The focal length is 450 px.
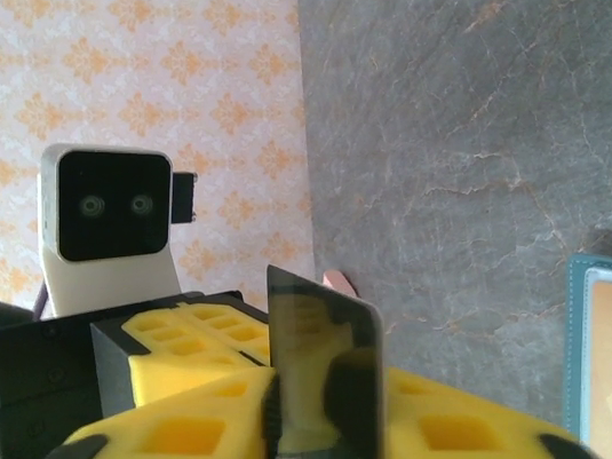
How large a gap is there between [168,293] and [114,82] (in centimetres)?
52.2

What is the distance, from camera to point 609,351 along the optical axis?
0.187 metres

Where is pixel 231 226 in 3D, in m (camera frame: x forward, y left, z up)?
(0.673, 0.111, 0.005)

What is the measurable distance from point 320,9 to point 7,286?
535mm

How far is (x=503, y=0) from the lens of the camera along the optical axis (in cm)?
24.0

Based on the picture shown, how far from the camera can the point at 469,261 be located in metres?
0.296

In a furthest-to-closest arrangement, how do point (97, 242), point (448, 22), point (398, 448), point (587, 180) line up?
point (448, 22) > point (587, 180) > point (97, 242) > point (398, 448)

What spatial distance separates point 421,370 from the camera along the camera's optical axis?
0.373 meters

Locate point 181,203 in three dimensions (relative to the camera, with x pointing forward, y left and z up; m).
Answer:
(0.191, 0.053, 0.011)

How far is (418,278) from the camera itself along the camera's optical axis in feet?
1.192

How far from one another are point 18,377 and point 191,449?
4.13 inches

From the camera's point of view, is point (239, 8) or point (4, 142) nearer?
point (4, 142)

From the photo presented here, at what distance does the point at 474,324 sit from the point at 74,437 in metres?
0.277

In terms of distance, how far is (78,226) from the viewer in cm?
16.5

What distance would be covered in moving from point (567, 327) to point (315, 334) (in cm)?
17.0

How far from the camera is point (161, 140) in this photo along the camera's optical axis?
636 millimetres

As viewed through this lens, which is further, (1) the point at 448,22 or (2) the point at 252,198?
(2) the point at 252,198

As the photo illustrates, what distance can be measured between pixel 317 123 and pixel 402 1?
23.9 centimetres

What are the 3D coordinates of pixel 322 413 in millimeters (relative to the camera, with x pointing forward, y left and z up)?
(89, -3, -36)

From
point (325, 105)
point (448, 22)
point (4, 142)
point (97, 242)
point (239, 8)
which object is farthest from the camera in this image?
point (239, 8)

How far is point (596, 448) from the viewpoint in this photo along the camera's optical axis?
20.1cm

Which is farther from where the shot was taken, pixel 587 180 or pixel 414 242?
pixel 414 242

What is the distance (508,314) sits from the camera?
0.869ft
